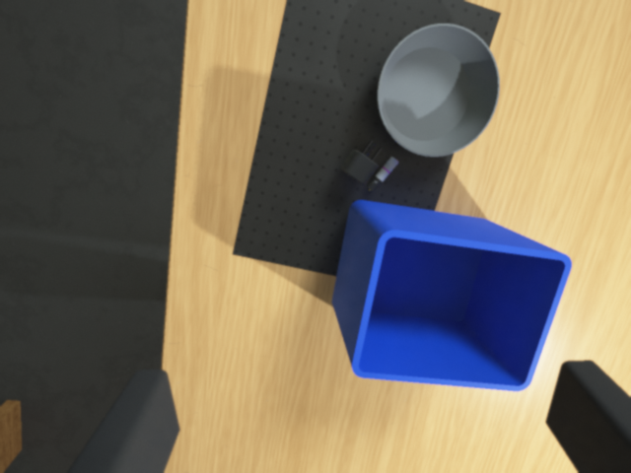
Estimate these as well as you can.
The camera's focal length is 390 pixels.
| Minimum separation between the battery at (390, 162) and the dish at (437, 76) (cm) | 2.0 |
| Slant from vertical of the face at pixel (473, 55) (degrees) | 22 |
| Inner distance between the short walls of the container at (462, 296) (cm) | 16.7 |
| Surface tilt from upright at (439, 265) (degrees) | 90 |
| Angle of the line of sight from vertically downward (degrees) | 16 |
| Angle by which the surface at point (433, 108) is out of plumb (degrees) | 90 |
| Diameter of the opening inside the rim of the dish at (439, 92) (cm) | 12.3 |
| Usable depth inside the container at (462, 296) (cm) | 13.2 |
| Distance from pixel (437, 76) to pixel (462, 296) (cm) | 26.5 |
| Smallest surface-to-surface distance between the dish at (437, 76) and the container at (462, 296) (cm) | 6.2 |
